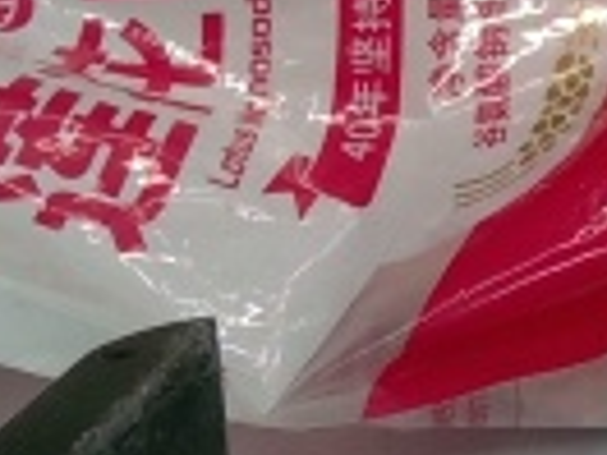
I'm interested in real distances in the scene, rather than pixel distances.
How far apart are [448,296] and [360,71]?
0.104ft

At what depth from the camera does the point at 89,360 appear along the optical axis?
90 millimetres

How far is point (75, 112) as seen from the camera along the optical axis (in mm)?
136

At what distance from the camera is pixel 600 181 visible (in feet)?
0.41

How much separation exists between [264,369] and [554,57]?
0.178 feet

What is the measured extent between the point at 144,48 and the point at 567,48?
5.6 cm

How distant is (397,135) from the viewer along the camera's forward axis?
131mm

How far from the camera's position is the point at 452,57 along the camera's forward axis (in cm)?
13.1

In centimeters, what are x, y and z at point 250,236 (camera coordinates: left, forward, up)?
(0.6, 12.9, -0.1)

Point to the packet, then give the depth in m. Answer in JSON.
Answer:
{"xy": [246, 126], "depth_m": 0.135}

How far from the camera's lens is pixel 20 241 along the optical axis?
0.13m

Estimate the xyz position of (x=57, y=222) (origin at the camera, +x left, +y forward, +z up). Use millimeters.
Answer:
(28, 130, 0)

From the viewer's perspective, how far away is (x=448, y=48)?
0.13 meters

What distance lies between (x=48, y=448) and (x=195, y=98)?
7.0 cm

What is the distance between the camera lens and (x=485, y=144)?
12.8 centimetres
